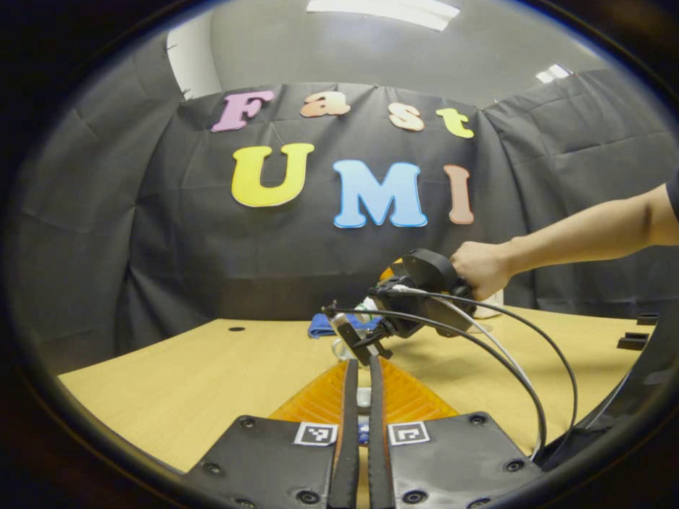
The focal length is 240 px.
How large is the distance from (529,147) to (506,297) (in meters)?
0.908

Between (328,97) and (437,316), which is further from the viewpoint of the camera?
(328,97)

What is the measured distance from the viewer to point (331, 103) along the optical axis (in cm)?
98.4

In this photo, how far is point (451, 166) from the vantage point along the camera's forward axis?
3.111ft

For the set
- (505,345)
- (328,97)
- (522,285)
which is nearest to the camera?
(505,345)

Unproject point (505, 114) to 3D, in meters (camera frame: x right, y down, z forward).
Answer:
(0.982, -1.006, 0.883)

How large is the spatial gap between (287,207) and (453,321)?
30.13 inches

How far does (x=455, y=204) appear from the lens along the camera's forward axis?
0.918 meters

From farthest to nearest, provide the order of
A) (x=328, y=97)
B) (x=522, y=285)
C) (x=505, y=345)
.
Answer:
(x=328, y=97)
(x=522, y=285)
(x=505, y=345)

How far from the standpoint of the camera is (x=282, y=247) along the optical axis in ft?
2.783

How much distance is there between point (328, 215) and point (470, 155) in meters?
0.845

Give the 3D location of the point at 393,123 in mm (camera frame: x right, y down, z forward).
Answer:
(254, -759, 977)

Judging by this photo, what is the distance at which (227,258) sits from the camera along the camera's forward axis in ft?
2.711

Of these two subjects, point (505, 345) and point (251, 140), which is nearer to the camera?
point (505, 345)

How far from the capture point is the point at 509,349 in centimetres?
37.0

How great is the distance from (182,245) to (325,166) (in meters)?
0.705

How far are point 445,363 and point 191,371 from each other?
504 millimetres

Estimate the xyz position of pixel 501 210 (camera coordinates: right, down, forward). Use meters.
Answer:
(0.775, -0.253, 0.905)

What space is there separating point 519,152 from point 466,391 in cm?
128.6

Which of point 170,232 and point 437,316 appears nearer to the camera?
point 437,316

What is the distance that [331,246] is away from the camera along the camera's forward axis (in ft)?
2.821

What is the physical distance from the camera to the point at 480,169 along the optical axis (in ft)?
3.155

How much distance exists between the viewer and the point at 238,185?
86.3 cm
